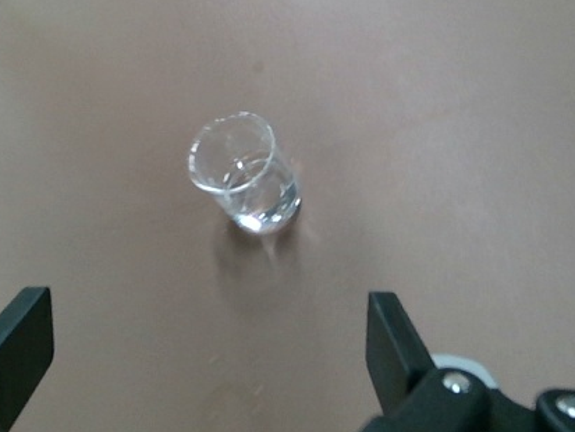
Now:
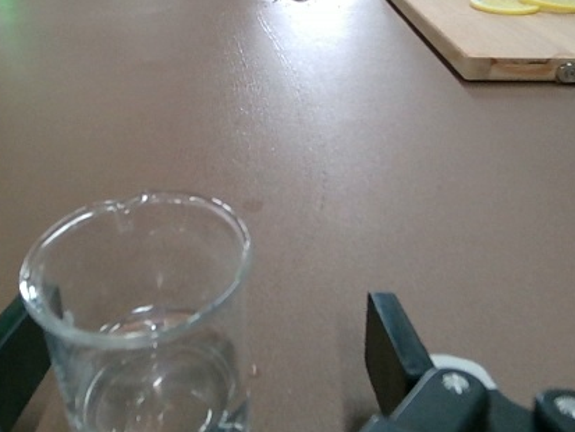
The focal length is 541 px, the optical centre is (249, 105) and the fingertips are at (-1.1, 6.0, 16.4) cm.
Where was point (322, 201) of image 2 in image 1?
[299, 49]
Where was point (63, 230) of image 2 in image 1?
[194, 149]
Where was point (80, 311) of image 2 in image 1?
[213, 175]
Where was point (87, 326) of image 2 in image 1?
[219, 180]
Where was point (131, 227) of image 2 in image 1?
[217, 134]
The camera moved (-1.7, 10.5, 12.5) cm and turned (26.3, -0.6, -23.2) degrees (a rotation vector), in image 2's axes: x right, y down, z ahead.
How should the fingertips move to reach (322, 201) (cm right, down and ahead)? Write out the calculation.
Match in image 1: (299, 49)
Lens distortion: small
With the camera's turn undone = (299, 49) rotated by (-26.3, 0.6, 23.2) degrees = (275, 327)
Parallax in y = 327 − 201 = 126 px
Pixels from centre = 327 − 105 = 222 px
Depth = (focal length × move down − pixels from centre × move ahead) / parallax = (541 × 10.5 − 222 × 12.5) / 126 = (5680.5 − 2775) / 126 = 2905.5 / 126 = 23.1 cm
Right of the camera = (x − centre x) × depth / focal length = (322 − 249) × 23.1 / 541 = 3.1 cm
Down from the camera = (y − centre y) × depth / focal length = (201 − 105) × 23.1 / 541 = 4.1 cm
From the fingertips = (right, down, depth) − fingertips = (3.1, 4.1, 23.1) − (-1.1, 6.0, 16.4) = (4.2, -1.9, 6.7) cm
Between the fingers? no
